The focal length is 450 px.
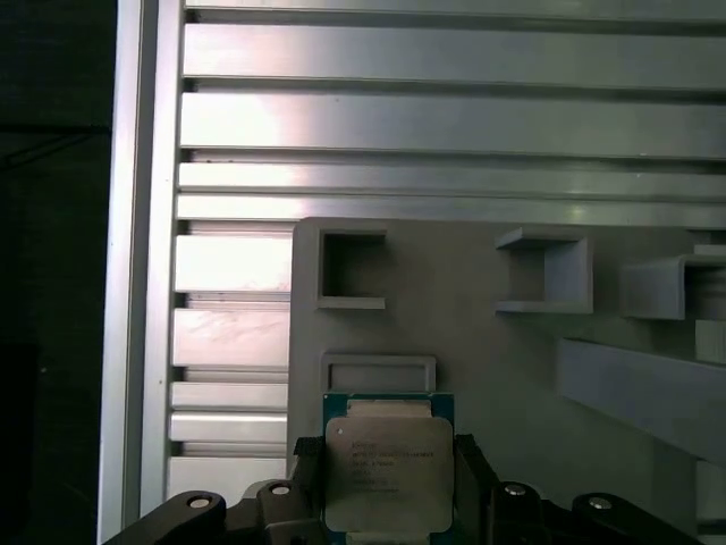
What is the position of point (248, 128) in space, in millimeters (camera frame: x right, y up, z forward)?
(-62, 82, 248)

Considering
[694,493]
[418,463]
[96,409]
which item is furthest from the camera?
[96,409]

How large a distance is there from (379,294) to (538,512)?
147 millimetres

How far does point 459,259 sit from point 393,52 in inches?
4.79

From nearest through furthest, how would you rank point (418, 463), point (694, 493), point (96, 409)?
point (418, 463) < point (694, 493) < point (96, 409)

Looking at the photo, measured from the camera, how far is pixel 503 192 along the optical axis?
24.9 cm

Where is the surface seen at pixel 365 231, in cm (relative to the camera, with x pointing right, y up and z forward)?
(0.2, 2.1, 20.1)

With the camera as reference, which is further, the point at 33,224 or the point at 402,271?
the point at 33,224

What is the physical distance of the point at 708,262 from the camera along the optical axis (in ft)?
0.666

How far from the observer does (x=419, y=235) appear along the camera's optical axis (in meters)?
0.240

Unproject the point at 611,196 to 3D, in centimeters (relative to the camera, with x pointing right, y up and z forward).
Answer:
(14.0, 4.5, 25.0)

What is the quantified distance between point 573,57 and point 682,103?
68 millimetres

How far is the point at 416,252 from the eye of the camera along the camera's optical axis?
24.0cm

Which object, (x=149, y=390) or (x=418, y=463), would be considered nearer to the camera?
(x=418, y=463)

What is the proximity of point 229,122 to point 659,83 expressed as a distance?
0.243 meters

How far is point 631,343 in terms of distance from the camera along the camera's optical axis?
9.43 inches

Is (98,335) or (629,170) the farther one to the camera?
(98,335)

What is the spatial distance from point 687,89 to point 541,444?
0.705 ft

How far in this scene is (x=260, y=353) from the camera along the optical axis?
243 mm

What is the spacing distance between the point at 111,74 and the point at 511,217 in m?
1.216

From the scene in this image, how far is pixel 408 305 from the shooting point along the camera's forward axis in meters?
0.238

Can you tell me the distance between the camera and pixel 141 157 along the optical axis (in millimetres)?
246

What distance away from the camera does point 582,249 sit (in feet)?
0.665
